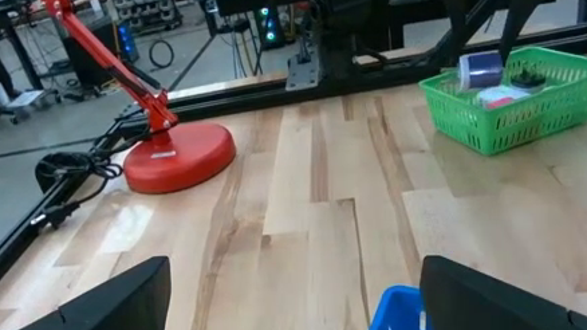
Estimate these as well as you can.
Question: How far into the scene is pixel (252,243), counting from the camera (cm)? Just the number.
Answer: 39.4

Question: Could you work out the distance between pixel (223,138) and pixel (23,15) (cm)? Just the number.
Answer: 412.2

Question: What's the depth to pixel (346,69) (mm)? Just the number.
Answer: 665

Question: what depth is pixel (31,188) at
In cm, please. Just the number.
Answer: 268.3

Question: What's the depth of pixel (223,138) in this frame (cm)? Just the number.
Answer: 55.1

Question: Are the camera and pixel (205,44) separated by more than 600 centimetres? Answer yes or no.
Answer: no

